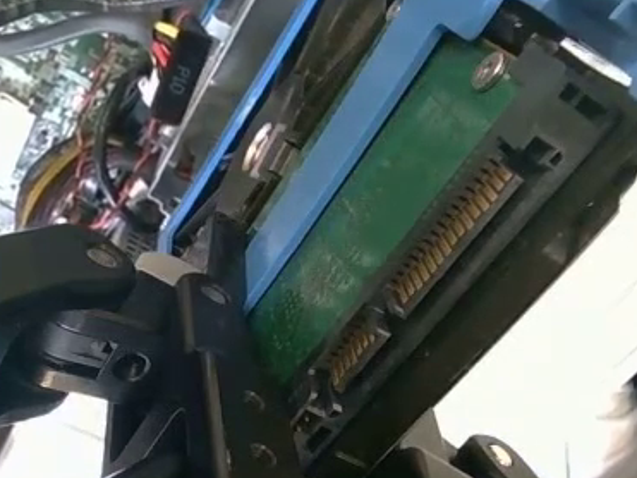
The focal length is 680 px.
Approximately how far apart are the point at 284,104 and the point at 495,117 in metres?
0.08

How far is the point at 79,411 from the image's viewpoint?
0.875ft

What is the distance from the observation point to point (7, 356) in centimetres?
9.5

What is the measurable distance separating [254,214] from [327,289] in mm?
43

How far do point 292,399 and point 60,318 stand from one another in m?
0.04

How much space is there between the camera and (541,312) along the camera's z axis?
46.5 centimetres

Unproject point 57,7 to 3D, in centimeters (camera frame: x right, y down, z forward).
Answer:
(-7.8, -6.9, 20.2)

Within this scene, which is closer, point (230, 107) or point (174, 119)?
point (174, 119)

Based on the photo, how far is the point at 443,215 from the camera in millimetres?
100

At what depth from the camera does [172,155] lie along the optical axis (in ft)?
0.77

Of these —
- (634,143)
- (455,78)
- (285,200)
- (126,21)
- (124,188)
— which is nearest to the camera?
(634,143)

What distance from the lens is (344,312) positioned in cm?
10.7

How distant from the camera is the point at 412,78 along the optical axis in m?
0.12

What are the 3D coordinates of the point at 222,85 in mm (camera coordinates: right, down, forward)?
(-32, -50, 227)

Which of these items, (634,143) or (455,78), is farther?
(455,78)

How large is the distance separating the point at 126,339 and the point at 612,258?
410 mm

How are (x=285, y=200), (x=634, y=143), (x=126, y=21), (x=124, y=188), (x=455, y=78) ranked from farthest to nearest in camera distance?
1. (x=124, y=188)
2. (x=126, y=21)
3. (x=285, y=200)
4. (x=455, y=78)
5. (x=634, y=143)

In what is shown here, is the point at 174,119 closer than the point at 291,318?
No

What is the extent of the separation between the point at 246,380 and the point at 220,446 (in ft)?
0.05

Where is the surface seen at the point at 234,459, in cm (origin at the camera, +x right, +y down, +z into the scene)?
(-1.0, 2.6, 7.7)

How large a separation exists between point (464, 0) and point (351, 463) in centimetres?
7.5

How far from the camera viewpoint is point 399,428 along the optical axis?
0.11 metres

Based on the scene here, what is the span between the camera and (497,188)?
0.314ft
